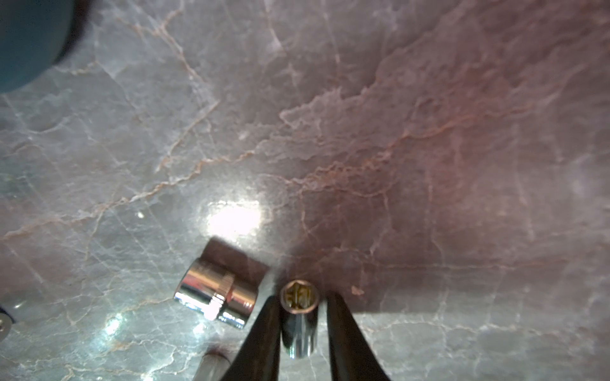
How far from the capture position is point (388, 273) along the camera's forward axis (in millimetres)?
88

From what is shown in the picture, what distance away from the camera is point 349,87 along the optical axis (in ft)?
0.214

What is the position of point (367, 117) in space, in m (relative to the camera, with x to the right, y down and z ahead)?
(0.021, -0.021, 0.068)

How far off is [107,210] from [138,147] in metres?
0.033

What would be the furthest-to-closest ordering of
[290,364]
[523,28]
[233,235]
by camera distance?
[290,364]
[233,235]
[523,28]

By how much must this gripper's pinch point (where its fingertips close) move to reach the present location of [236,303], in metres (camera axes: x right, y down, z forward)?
(-0.026, -0.008, -0.011)

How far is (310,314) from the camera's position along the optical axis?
0.085m

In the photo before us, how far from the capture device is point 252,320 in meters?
0.104

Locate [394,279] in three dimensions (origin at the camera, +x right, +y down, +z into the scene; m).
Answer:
(0.039, 0.036, 0.089)

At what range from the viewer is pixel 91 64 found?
0.069 meters

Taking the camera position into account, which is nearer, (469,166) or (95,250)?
(469,166)

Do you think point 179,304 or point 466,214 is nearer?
point 466,214

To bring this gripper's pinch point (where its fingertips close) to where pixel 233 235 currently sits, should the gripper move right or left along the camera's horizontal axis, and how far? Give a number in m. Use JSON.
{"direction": "left", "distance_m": 0.028}

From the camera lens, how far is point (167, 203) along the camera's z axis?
0.279 ft

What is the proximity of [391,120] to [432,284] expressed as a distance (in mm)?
66

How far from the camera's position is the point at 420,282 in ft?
0.291

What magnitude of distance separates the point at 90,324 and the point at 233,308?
0.097 meters

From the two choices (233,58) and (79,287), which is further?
(79,287)

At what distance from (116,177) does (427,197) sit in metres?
0.116

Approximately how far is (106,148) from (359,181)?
93 mm

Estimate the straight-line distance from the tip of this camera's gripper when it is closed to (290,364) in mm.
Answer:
42

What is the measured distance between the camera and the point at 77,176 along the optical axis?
8.4 cm

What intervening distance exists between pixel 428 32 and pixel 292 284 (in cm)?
9.3

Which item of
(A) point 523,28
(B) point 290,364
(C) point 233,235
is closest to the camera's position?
(A) point 523,28

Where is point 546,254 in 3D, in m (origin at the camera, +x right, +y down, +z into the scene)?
(0.091, 0.023, 0.079)

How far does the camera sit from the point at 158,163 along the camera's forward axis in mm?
79

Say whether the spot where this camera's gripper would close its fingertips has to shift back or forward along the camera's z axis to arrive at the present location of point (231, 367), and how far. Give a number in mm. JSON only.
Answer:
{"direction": "back", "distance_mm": 35}
